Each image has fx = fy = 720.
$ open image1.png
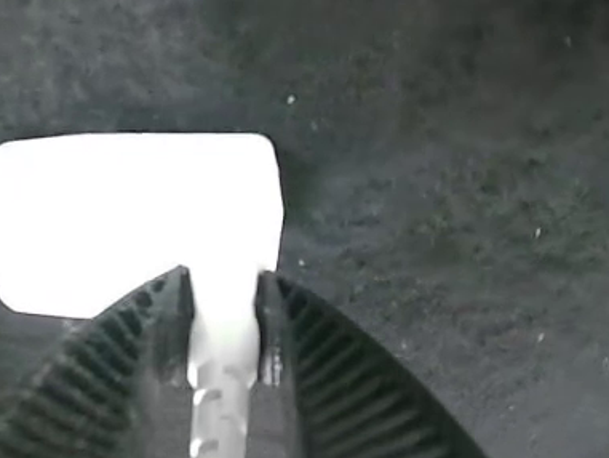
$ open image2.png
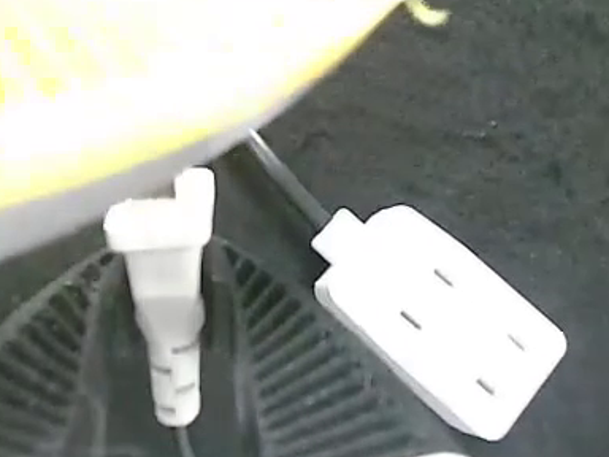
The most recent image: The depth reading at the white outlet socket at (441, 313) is 0.16 m.
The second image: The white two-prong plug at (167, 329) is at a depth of 0.12 m.
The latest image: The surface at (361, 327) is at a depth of 0.16 m.
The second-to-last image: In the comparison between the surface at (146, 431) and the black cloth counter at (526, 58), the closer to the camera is the surface at (146, 431).
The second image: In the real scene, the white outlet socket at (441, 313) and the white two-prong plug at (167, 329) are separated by 0.07 m, point to point.
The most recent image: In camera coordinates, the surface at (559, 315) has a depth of 0.19 m.
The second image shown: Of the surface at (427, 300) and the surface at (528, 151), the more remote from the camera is the surface at (528, 151).
